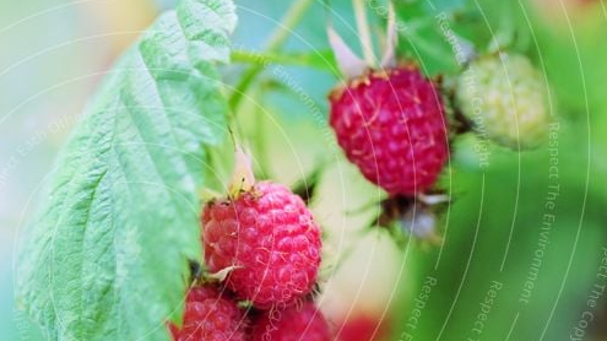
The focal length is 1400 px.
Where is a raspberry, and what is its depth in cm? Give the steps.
Location: (393, 128)
Opposite edges: (359, 76), (429, 187)
Span in the image = √((429 − 359)² + (187 − 76)²) = 131 px
Real span ≈ 1.9 cm
Depth = focal length × real span / span in the image = 1400 × 1.9 / 131 = 20.3 cm
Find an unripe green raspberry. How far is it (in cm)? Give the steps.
Location: (504, 99)
Opposite edges: (471, 61), (541, 144)
Span in the image = √((541 − 471)² + (144 − 61)²) = 109 px
Real span ≈ 1.7 cm
Depth = focal length × real span / span in the image = 1400 × 1.7 / 109 = 21.8 cm
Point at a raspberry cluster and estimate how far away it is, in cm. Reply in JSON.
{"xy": [256, 301], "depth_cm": 19.3}
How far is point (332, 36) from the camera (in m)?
0.21
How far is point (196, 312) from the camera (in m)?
0.19
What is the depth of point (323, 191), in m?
0.21
